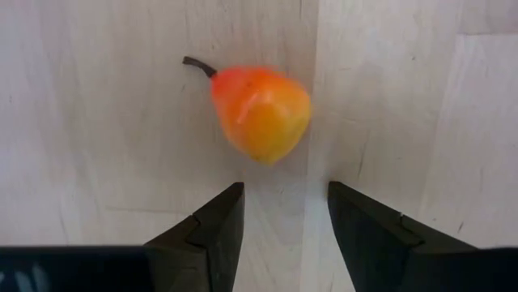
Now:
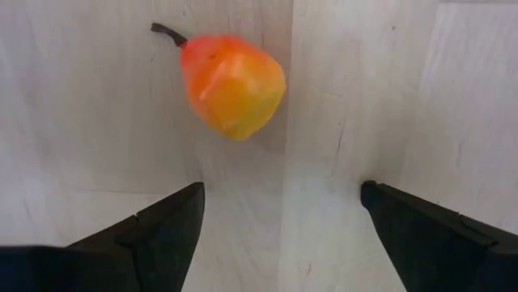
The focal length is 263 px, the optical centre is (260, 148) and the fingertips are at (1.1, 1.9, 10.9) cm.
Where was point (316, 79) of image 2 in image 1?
[337, 106]
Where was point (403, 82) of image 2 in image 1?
[423, 109]
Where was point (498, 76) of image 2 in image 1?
out of view
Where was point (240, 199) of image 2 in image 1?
[262, 218]
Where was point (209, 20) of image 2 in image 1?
[236, 53]
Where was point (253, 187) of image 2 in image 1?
[278, 207]
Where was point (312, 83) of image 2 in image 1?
[334, 110]
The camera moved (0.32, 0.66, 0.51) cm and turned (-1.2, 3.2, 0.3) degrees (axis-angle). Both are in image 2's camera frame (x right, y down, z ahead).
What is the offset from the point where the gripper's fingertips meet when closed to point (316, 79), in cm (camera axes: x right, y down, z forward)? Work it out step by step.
Match in image 1: (337, 106)
Lens distortion: small
With the camera's turn undone = (337, 106) rotated by (1.2, -3.2, -0.3) degrees = (321, 101)
Shift in y = 101 − 79 = 22 px
Pixels from centre = 101 − 148 = -47 px
Depth = (focal length × move down − pixels from centre × move ahead) ÷ shift = (263 × 0.66 − (-47) × 0.51) ÷ 22 = (173.58 − (-23.97)) ÷ 22 = 197.55 ÷ 22 = 9.0 cm
Right of the camera = (x − centre x) × depth ÷ focal length = (316 − 260) × 9.0 ÷ 263 = 1.9 cm
Down from the camera = (y − centre y) × depth ÷ focal length = (79 − 148) × 9.0 ÷ 263 = -2.4 cm
From the fingertips = (right, down, depth) − fingertips = (1.9, -2.4, 9.0) − (1.1, 1.9, 10.9) = (0.8, -4.3, -1.9) cm
Would the fingertips close on that exact spot? no
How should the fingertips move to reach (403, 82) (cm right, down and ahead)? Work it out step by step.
Match in image 1: (423, 109)
Lens distortion: small
With the camera's turn undone = (423, 109) rotated by (1.2, -3.2, -0.3) degrees = (404, 104)
Shift in y = 104 − 82 = 22 px
Pixels from centre = 104 − 148 = -44 px
Depth = (focal length × move down − pixels from centre × move ahead) ÷ shift = (263 × 0.66 − (-44) × 0.51) ÷ 22 = (173.58 − (-22.44)) ÷ 22 = 196.02 ÷ 22 = 8.9 cm
Right of the camera = (x − centre x) × depth ÷ focal length = (403 − 260) × 8.9 ÷ 263 = 4.8 cm
Down from the camera = (y − centre y) × depth ÷ focal length = (82 − 148) × 8.9 ÷ 263 = -2.2 cm
From the fingertips = (right, down, depth) − fingertips = (4.8, -2.2, 8.9) − (1.1, 1.9, 10.9) = (3.7, -4.1, -2.0) cm
Would the fingertips close on that exact spot? no
